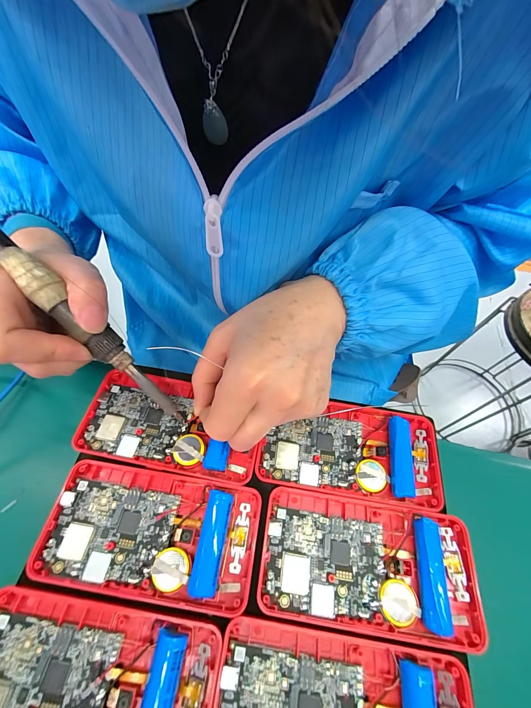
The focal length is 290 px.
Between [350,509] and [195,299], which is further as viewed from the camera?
[195,299]

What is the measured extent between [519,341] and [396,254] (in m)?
0.70

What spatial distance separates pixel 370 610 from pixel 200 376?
0.16m

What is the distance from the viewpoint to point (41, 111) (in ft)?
0.70

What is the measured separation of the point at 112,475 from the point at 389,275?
21.9cm

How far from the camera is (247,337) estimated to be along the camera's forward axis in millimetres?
162

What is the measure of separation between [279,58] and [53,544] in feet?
0.95

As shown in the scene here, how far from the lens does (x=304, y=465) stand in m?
0.19

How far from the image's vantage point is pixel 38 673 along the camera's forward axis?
0.14 metres

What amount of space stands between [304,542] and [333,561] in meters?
0.02

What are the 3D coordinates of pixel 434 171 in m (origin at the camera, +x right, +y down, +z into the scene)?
(0.109, -0.118, 0.189)

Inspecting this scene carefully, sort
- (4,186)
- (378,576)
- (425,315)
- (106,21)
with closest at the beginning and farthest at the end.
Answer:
(106,21)
(378,576)
(425,315)
(4,186)

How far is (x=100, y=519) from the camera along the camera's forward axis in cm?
17.2

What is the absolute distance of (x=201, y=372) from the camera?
194 millimetres

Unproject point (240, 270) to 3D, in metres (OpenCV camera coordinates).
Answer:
(-0.016, -0.054, 0.188)

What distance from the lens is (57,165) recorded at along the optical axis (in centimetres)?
24.1

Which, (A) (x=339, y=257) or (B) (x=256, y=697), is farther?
(A) (x=339, y=257)

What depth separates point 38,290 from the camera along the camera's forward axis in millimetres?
160

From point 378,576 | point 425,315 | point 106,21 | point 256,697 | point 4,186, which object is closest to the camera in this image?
point 106,21

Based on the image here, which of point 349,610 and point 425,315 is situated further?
point 425,315

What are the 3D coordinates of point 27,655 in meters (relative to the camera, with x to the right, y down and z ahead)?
(-0.115, 0.146, 0.141)

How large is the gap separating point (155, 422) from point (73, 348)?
7.1 cm

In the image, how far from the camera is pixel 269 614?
0.496ft
